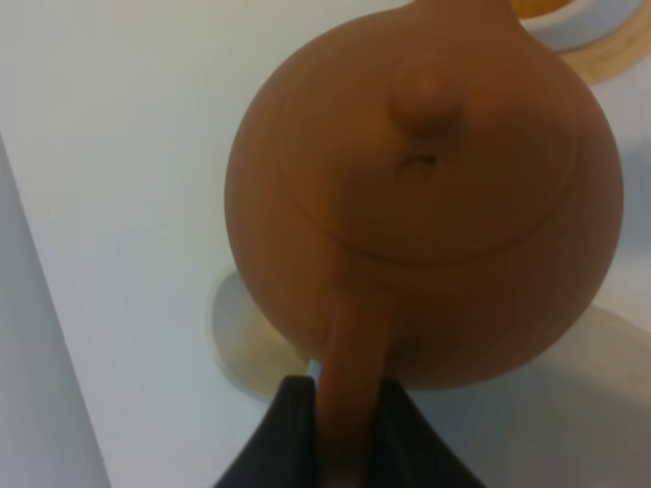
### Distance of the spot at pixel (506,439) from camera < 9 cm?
no

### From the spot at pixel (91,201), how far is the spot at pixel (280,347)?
Roughly 15.8 cm.

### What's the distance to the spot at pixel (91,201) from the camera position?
About 34.6 cm from the camera.

